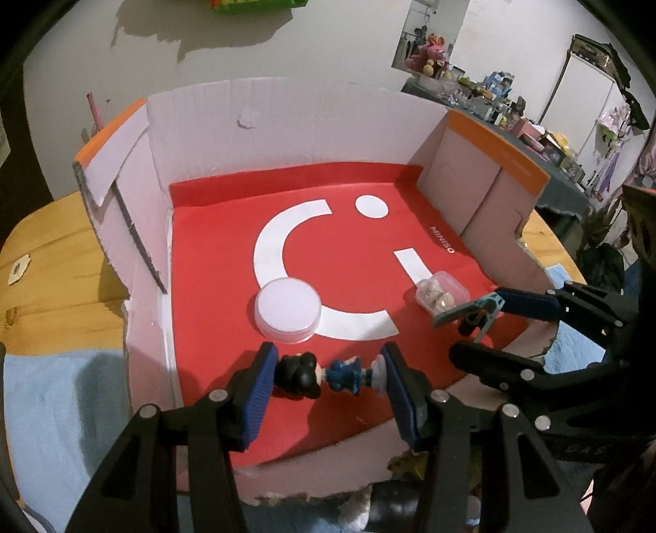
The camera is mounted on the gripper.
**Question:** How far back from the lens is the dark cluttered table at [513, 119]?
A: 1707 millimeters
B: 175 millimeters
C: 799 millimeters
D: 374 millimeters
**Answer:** C

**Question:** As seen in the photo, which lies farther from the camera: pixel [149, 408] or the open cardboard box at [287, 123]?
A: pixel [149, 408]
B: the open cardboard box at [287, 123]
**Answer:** B

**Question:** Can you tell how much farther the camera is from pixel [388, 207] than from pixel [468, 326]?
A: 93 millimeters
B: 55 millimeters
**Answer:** A

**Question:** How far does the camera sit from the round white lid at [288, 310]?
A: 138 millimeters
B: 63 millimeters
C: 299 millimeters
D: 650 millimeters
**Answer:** A

